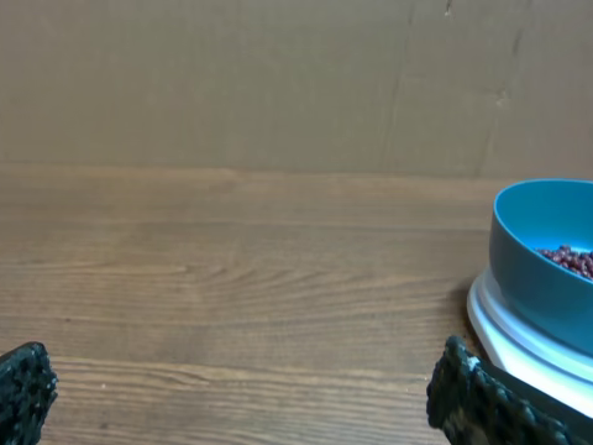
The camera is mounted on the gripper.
From the wrist camera, does the blue bowl located at (551,211) show up left or right of the gripper? Right.
From the wrist camera, does the scale located at (589,383) show up left or right of the gripper? Right.
Along the approach axis, how far is the blue bowl located at (551,211) ahead of the jaws? Give it in centimeters. 24.7 cm.
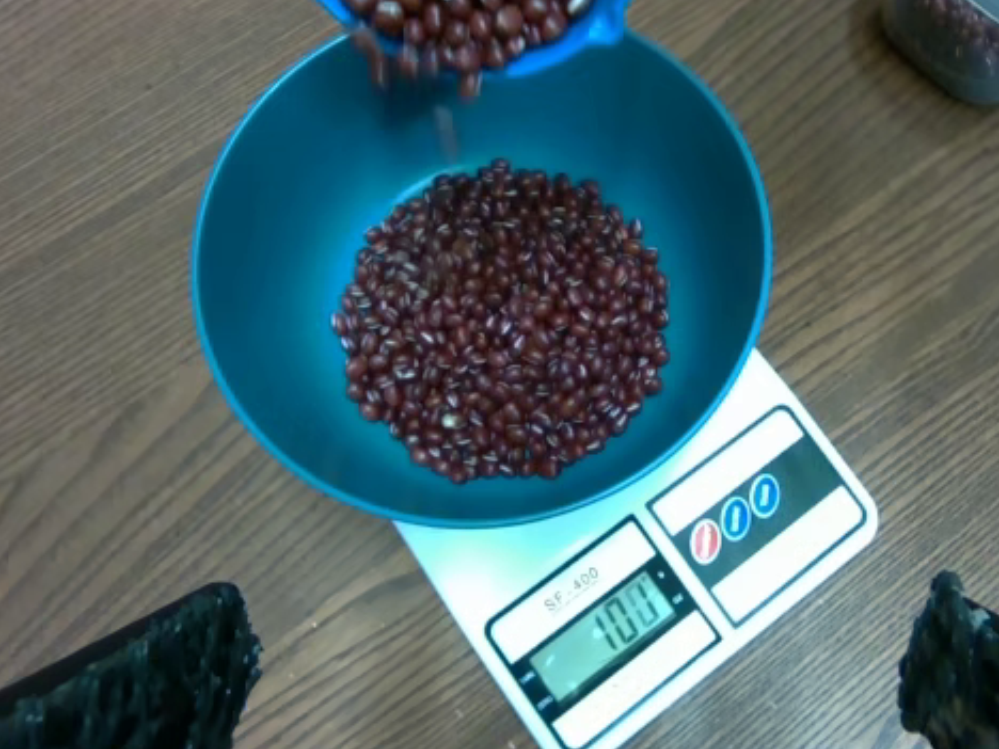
Along the approach axis, how far is the blue bowl located at (615,120) ahead of the jaws? Give it in centimeters. 19.6 cm.
